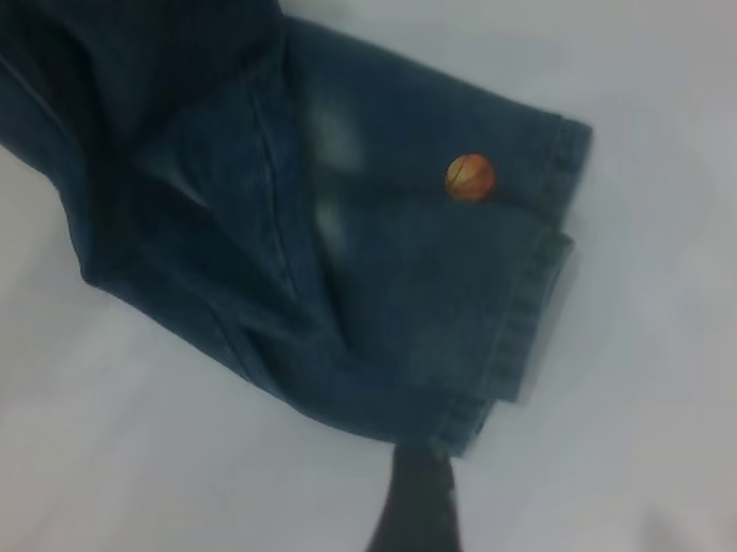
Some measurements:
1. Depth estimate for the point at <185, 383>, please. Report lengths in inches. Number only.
21.6
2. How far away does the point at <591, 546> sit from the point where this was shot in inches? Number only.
18.2
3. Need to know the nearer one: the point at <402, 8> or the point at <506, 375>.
point at <506, 375>
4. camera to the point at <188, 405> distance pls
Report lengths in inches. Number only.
21.4
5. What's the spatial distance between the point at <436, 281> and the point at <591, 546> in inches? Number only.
6.3
